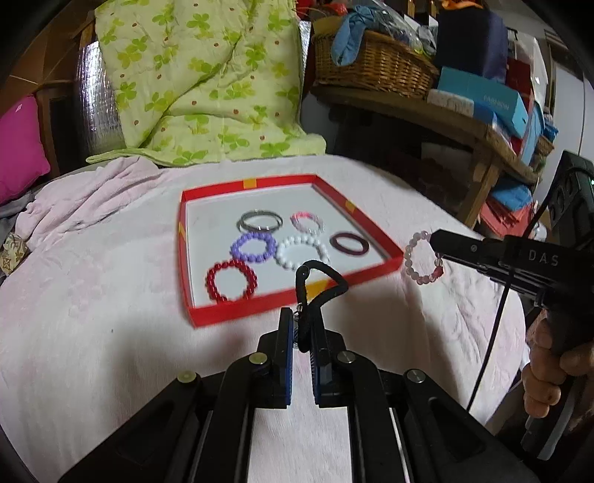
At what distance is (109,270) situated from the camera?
0.788ft

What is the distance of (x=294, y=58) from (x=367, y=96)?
0.383 metres

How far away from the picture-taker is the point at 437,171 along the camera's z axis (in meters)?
0.697

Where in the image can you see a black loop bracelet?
(320, 284)

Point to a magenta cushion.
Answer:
(18,145)

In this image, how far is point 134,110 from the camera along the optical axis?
532mm

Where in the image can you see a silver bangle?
(259, 221)

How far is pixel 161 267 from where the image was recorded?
259mm

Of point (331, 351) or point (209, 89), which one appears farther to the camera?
point (209, 89)

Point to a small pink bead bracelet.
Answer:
(307, 221)

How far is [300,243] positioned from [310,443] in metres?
0.240

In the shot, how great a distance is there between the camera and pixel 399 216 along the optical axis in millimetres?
418

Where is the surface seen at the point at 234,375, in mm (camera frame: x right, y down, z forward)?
(-21, 40, 67)

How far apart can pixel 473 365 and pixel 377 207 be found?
34.0cm

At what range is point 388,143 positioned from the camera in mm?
910

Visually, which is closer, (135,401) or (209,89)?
(135,401)

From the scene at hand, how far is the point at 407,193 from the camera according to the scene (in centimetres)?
52.8

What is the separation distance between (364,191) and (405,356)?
0.384 meters

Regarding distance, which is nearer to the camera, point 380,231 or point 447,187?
point 380,231

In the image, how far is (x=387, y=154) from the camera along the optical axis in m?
0.913

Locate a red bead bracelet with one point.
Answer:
[231, 280]

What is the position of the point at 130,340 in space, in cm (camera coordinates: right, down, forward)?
(-17.3, 8.8, 17.8)

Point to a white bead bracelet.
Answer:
[303,253]
